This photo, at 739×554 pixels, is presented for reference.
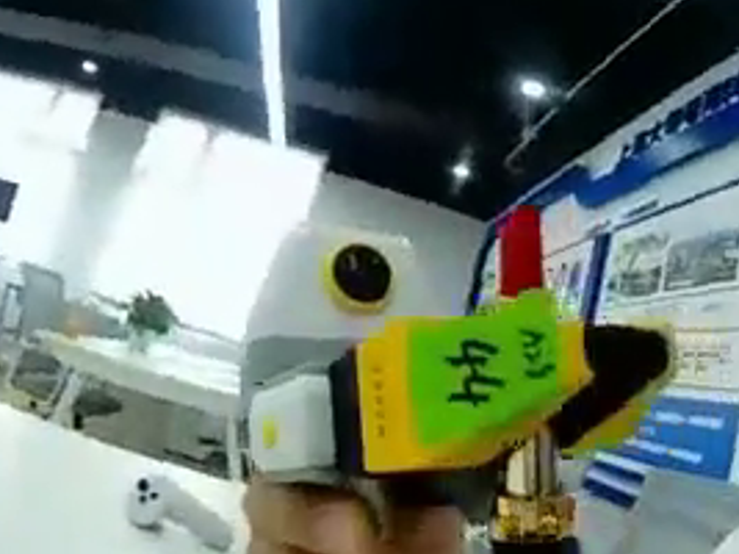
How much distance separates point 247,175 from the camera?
4.939 metres

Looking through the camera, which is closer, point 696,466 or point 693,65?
point 696,466

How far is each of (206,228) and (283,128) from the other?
1042 mm

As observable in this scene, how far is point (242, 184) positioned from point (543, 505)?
5.016 metres

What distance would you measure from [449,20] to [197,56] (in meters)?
2.038

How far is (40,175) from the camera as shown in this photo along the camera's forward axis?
461.8 cm

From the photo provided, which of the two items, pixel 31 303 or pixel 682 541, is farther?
pixel 31 303

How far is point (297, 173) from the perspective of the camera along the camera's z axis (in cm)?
502.1

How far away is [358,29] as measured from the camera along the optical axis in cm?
332.5

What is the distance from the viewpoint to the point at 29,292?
2.412 metres

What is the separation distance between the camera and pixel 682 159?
2.251 meters

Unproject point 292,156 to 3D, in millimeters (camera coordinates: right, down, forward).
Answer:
(-710, -1041, 5050)

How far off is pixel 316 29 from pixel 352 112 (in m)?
0.807

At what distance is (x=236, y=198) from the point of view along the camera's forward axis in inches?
191.90

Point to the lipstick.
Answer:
(521,452)

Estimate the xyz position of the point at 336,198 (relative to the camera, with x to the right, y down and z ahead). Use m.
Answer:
(-0.302, -0.677, 5.062)

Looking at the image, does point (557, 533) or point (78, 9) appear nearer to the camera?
point (557, 533)

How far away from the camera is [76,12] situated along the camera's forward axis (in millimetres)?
3776
